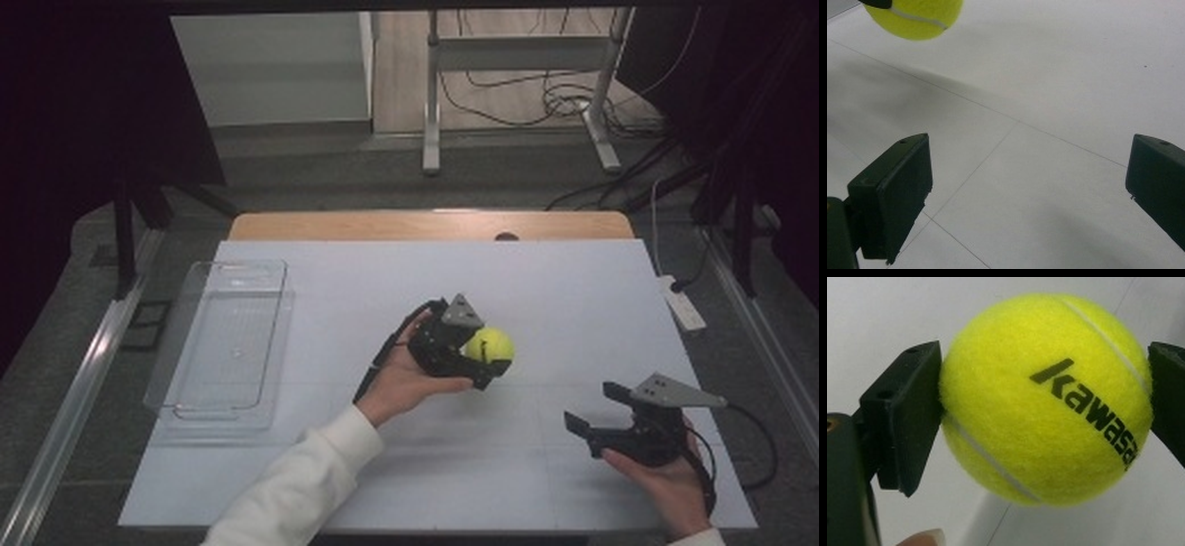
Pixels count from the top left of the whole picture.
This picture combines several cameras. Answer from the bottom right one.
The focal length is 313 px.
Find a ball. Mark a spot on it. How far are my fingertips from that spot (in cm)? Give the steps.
Where the fingertips would meet: pixel (1037, 377), depth ≈ 10.8 cm
Ball: pixel (1046, 384), depth ≈ 6.6 cm
Forward = object depth − fingertip depth = 6.6 − 10.8 = -4.2 cm
Right of the fingertips ≈ 0.0 cm
Down from the fingertips ≈ 0.3 cm
Straight-line distance = √(forward² + right² + down²) = √((-4.2)² + 0.0² + 0.3²) = 4.2 cm
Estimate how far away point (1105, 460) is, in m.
0.07
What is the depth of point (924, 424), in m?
0.08
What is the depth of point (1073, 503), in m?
0.08
